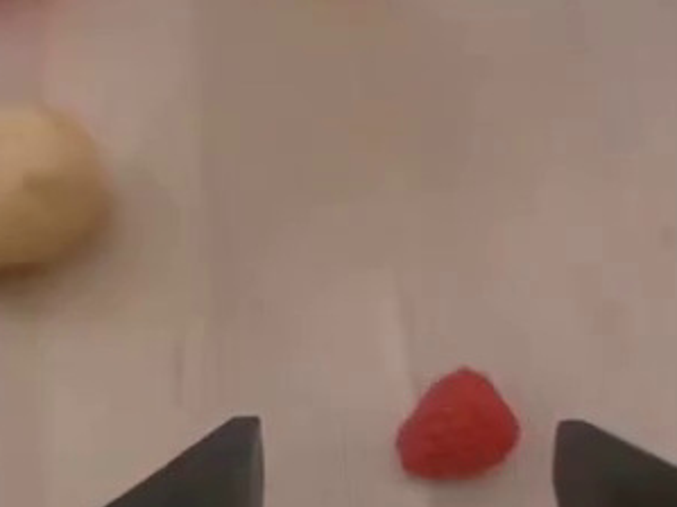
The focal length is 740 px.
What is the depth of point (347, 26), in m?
0.224
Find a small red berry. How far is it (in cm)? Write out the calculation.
Position in the image: (460, 426)
Edges: (404, 468), (501, 398)
Span in the image = √((501 - 404)² + (468 - 398)²) = 120 px
Actual span ≈ 2.8 cm
Depth = focal length · actual span / span in the image = 740 · 2.8 / 120 = 17.3 cm
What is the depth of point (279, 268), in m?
0.197
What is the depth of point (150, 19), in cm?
23.1
